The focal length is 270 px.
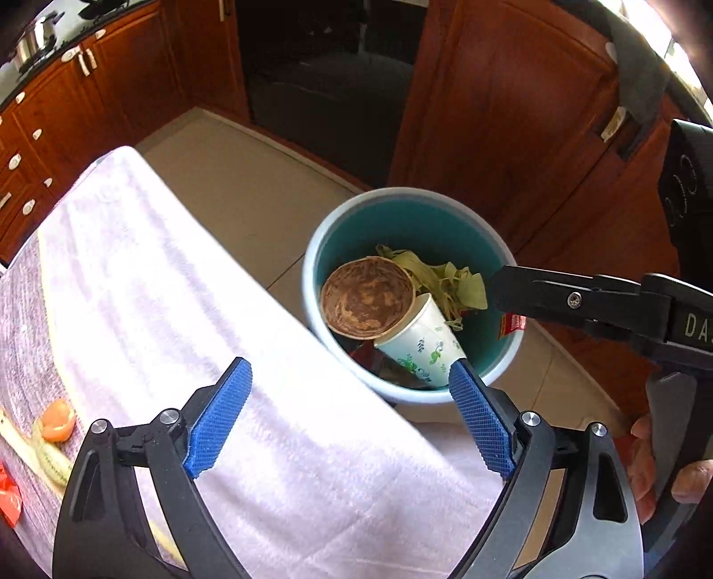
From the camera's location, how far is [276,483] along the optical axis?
124 mm

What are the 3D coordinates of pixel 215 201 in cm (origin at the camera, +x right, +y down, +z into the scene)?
(-44.3, -29.5, 79.7)

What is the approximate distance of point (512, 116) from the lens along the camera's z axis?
330mm

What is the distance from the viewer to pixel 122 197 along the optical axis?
0.676 ft

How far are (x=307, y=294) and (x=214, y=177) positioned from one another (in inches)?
33.91

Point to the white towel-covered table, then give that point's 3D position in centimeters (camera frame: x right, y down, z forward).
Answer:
(187, 320), at (-10.9, 2.1, 16.1)

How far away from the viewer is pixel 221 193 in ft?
2.668

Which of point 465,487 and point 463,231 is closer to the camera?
point 465,487

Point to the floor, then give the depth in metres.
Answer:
(249, 209), 0.791 metres

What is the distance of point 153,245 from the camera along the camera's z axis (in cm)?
18.4

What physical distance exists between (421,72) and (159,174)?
3.335ft

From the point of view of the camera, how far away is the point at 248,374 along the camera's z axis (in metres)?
0.109

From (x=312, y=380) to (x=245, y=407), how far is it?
4.4 cm

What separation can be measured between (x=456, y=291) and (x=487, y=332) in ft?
0.226

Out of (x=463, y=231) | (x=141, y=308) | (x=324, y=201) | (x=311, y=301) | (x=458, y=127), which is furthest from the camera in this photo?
(x=324, y=201)

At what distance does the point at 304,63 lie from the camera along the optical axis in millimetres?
506

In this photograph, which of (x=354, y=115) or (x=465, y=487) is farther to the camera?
(x=354, y=115)

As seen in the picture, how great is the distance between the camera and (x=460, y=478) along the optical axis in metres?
0.134

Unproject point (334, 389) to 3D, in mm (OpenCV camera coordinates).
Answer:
(-8, 58, 153)
